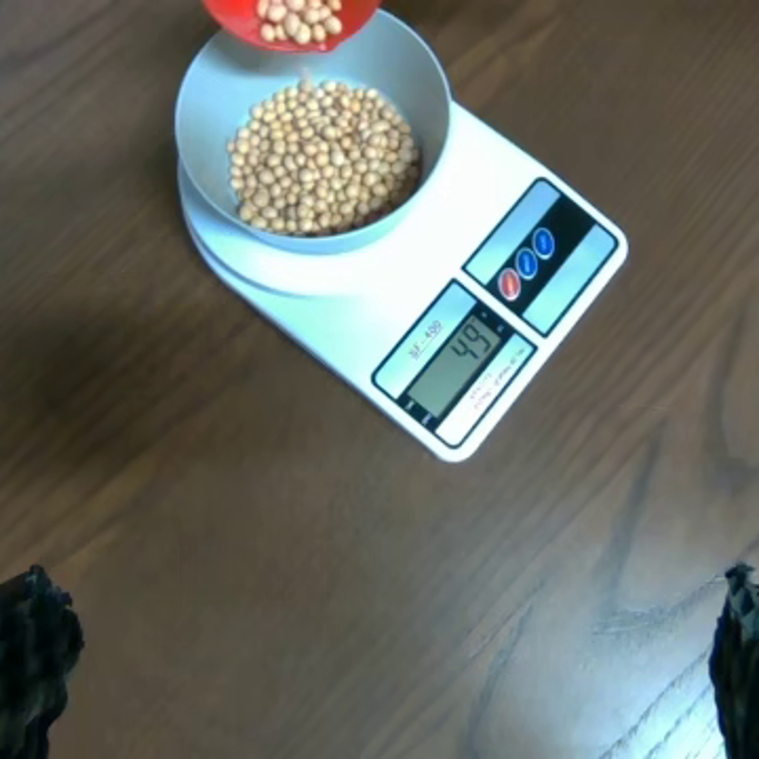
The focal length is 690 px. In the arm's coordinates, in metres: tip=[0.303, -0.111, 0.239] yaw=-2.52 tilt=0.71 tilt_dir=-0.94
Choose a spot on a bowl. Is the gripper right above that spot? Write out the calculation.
Bowl: at (237, 74)
Where the gripper would land: (399, 574)
Gap right in the image ≈ -0.078 m
Gap up in the image ≈ 0.227 m
Image right, in the arm's axes = (cos(yaw), sin(yaw)) = (cos(-2.52), sin(-2.52)) = (-0.813, -0.582)
Image up, in the arm's axes = (-sin(yaw), cos(yaw)) = (0.582, -0.813)
Move = gap right * image right + gap up * image up = -0.078 * (-0.813, -0.582) + 0.227 * (0.582, -0.813) = (0.196, -0.139) m
Goal = tip + move = (0.303, -0.111) + (0.196, -0.139) = (0.499, -0.250) m
Length of the move = sqrt(0.196^2 + (-0.139)^2) = 0.240 m
Lined up (within 0.02 m)? 0.240 >= 0.02, so no
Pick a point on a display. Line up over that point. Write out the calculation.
Display: at (471, 344)
Where the gripper would land: (399, 574)
Gap right in the image ≈ 0.035 m
Gap up in the image ≈ 0.111 m
Image right, in the arm's axes = (cos(yaw), sin(yaw)) = (cos(-2.52), sin(-2.52)) = (-0.813, -0.582)
Image up, in the arm's axes = (-sin(yaw), cos(yaw)) = (0.582, -0.813)
Move = gap right * image right + gap up * image up = 0.035 * (-0.813, -0.582) + 0.111 * (0.582, -0.813) = (0.036, -0.111) m
Goal = tip + move = (0.303, -0.111) + (0.036, -0.111) = (0.339, -0.222) m
Length of the move = sqrt(0.036^2 + (-0.111)^2) = 0.117 m
Lined up before moving (within 0.02 m)? 0.117 >= 0.02, so no
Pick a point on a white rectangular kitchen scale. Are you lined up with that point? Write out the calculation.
White rectangular kitchen scale: at (433, 315)
Where the gripper would land: (399, 574)
Gap right in the image ≈ 0.016 m
Gap up in the image ≈ 0.125 m
Image right, in the arm's axes = (cos(yaw), sin(yaw)) = (cos(-2.52), sin(-2.52)) = (-0.813, -0.582)
Image up, in the arm's axes = (-sin(yaw), cos(yaw)) = (0.582, -0.813)
Move = gap right * image right + gap up * image up = 0.016 * (-0.813, -0.582) + 0.125 * (0.582, -0.813) = (0.060, -0.111) m
Goal = tip + move = (0.303, -0.111) + (0.060, -0.111) = (0.363, -0.222) m
Length of the move = sqrt(0.060^2 + (-0.111)^2) = 0.126 m
Lined up (within 0.02 m)? 0.126 >= 0.02, so no
